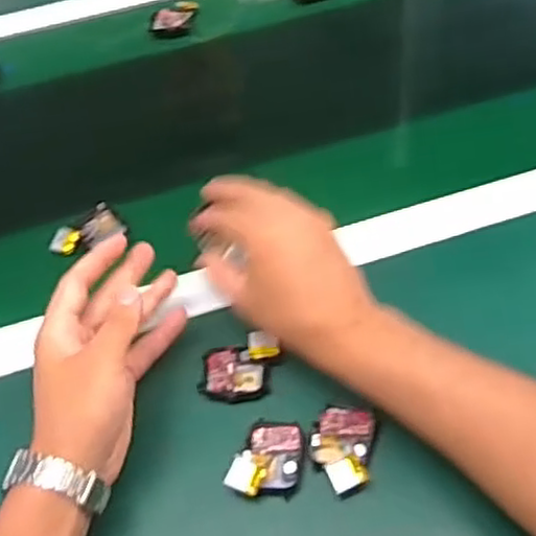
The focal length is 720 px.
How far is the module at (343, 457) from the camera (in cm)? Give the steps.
Edges: (343, 406), (343, 498)
Real size ≈ 5.8 cm
Size in the image = 498 − 406 = 92 px
Depth = focal length × real size / size in the image = 720 × 5.8 / 92 = 45.4 cm
